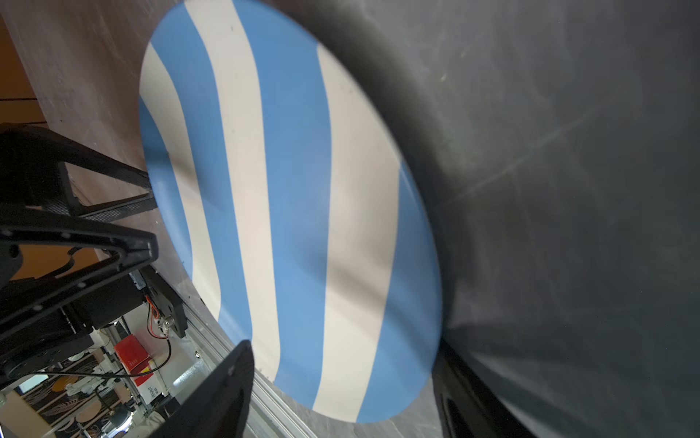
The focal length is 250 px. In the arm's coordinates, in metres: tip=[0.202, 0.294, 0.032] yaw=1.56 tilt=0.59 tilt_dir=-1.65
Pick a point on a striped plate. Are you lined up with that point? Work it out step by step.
Striped plate: at (292, 212)
Going straight down, the gripper lands at: (359, 332)
Gap right in the image ≈ -0.034 m
Gap up in the image ≈ 0.043 m
Image right, in the arm's axes = (cos(yaw), sin(yaw)) = (cos(1.56), sin(1.56)) = (0.011, 1.000)
Image up, in the arm's axes = (-sin(yaw), cos(yaw)) = (-1.000, 0.011)
Move = gap right × image right + gap up × image up = -0.034 × (0.011, 1.000) + 0.043 × (-1.000, 0.011) = (-0.043, -0.034) m
Target = tip + move = (0.202, 0.294) + (-0.043, -0.034) = (0.159, 0.260) m
Length of the move = √((-0.043)² + (-0.034)²) = 0.055 m
Lined up (within 0.02 m)? 0.055 ≥ 0.02, so no
